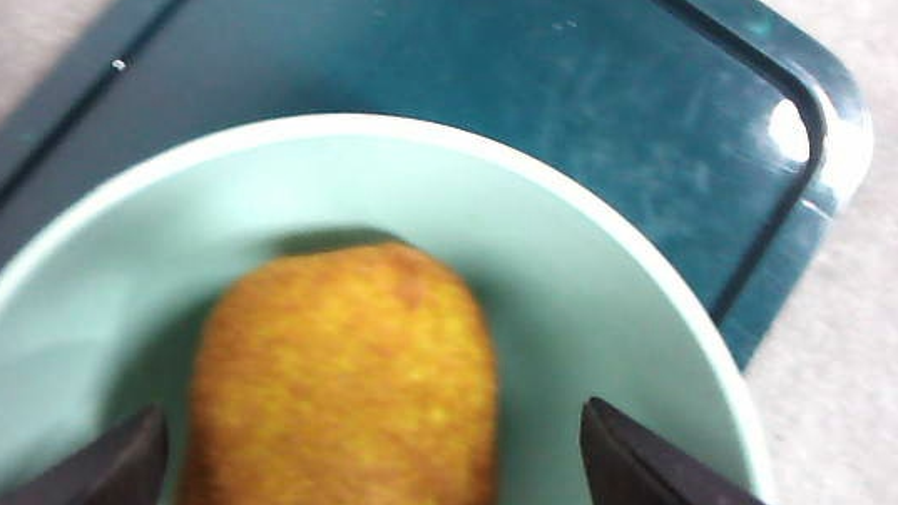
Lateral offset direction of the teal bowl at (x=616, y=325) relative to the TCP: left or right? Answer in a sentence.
To reach the teal bowl, the hand has to go right.
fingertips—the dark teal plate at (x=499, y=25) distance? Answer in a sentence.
The Euclidean distance from the gripper fingertips to the dark teal plate is 10.5 cm.
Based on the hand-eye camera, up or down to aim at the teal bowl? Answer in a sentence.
In the camera picture, the jaws need to travel toward the teal bowl by going up.
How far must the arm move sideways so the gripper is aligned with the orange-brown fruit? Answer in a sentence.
The lateral move that lines the hand up with the orange-brown fruit is 0.7 cm to the left.
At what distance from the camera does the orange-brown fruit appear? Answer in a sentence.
The range from the camera to the orange-brown fruit is 11.5 cm.
